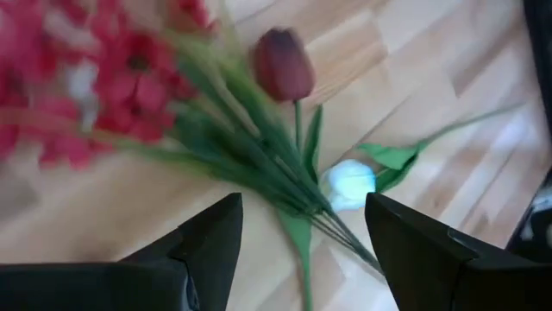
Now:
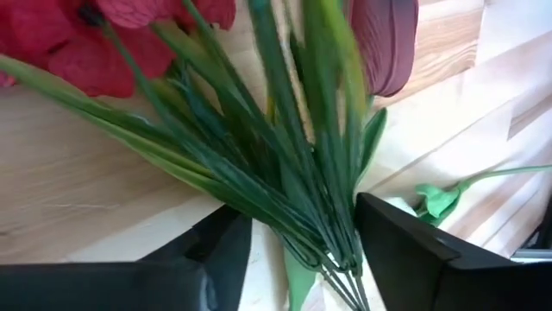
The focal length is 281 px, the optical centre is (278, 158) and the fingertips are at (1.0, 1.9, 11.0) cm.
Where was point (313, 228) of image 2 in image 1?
[286, 191]
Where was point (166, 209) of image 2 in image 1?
[196, 199]
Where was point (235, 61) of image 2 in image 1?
[204, 107]
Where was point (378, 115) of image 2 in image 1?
[317, 111]
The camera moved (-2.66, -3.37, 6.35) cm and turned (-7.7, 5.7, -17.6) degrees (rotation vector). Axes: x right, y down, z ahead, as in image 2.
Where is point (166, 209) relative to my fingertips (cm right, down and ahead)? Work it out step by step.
Match in image 1: (196, 199)
Lens distortion: small
Without the rotation = (196, 199) rotated by (7.7, -5.7, 17.6) degrees = (162, 130)
Disparity in y = 130 - 209 = -79 px
Pixels from centre = 130 - 158 = -28 px
Depth = (focal length · move down - pixels from centre · move ahead) / disparity = (281 · (-3.37) - (-28) · 6.35) / (-79) = (-946.97 - (-177.8)) / (-79) = -769.17 / (-79) = 9.7 cm
Right of the camera = (x - centre x) · depth / focal length = (166 - 278) · 9.7 / 281 = -3.9 cm
Down from the camera = (y - centre y) · depth / focal length = (209 - 158) · 9.7 / 281 = 1.8 cm
Offset = (right, down, depth) - fingertips = (-3.9, 1.8, 9.7) - (1.0, 1.9, 11.0) = (-4.9, -0.1, -1.3) cm
Between the fingers? maybe
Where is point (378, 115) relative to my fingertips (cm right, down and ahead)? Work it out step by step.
Match in image 1: (317, 111)
Lens distortion: small
Without the rotation = (317, 111) rotated by (7.7, -5.7, 17.6) degrees = (308, 83)
Disparity in x = 308 - 378 = -70 px
Pixels from centre = 308 - 278 = 30 px
Depth = (focal length · move right - pixels from centre · move ahead) / disparity = (281 · (-2.66) - 30 · 6.35) / (-70) = (-747.46 - 190.5) / (-70) = -937.96 / (-70) = 13.4 cm
Right of the camera = (x - centre x) · depth / focal length = (378 - 278) · 13.4 / 281 = 4.8 cm
Down from the camera = (y - centre y) · depth / focal length = (115 - 158) · 13.4 / 281 = -2.1 cm
Offset = (right, down, depth) - fingertips = (4.8, -2.1, 13.4) - (1.0, 1.9, 11.0) = (3.8, -4.0, 2.4) cm
Between the fingers? no
